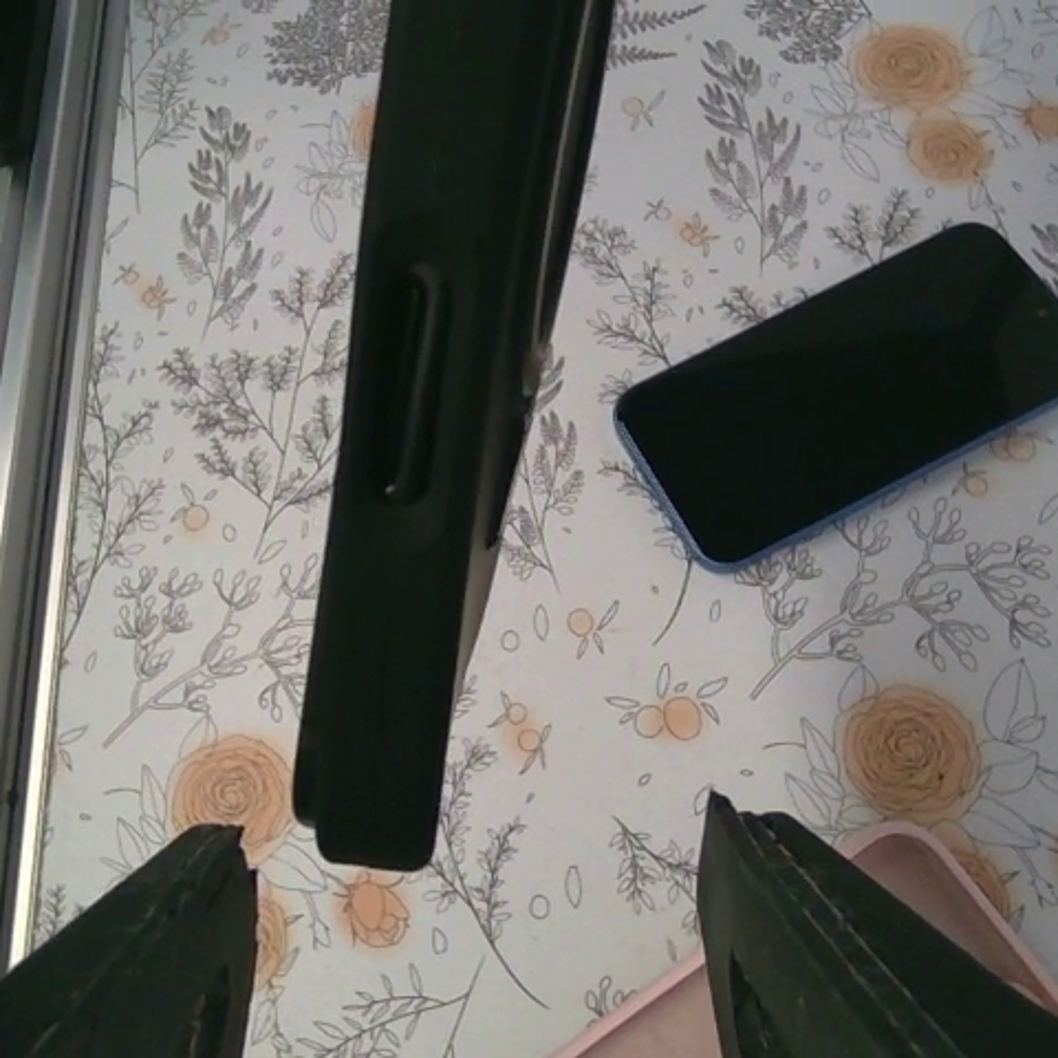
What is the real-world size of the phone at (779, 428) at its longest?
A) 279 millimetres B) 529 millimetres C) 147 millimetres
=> C) 147 millimetres
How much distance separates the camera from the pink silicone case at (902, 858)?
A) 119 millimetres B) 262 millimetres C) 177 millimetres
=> B) 262 millimetres
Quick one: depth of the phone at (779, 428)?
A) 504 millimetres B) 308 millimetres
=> B) 308 millimetres
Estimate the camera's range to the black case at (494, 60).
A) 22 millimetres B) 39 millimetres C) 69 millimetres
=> C) 69 millimetres
